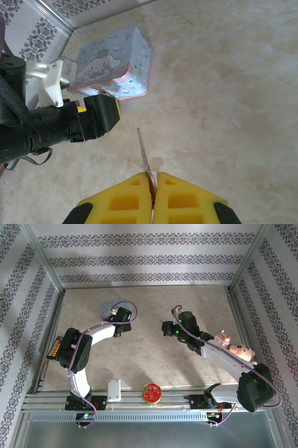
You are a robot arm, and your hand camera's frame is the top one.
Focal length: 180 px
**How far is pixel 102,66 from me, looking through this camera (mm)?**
about 369 mm

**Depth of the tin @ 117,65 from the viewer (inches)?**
about 13.5 in

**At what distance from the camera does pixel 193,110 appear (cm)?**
about 30.7 cm

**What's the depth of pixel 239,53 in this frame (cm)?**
about 30.5 cm

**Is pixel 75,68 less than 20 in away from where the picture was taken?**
yep

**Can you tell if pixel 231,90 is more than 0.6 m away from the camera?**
nope

